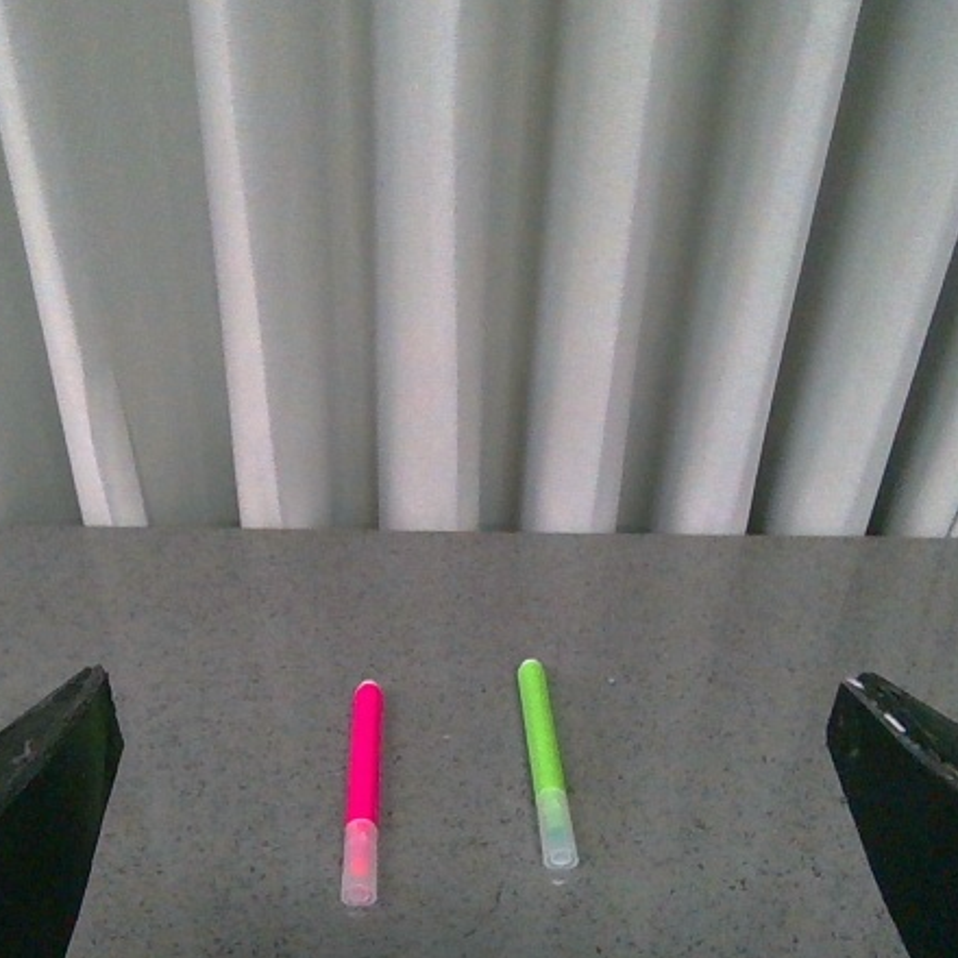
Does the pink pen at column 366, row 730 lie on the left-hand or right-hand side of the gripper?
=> left
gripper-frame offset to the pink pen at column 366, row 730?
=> left by 2.0 centimeters, down by 26.2 centimeters, forward by 25.8 centimeters
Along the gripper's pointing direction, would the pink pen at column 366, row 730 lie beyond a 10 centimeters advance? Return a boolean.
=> true
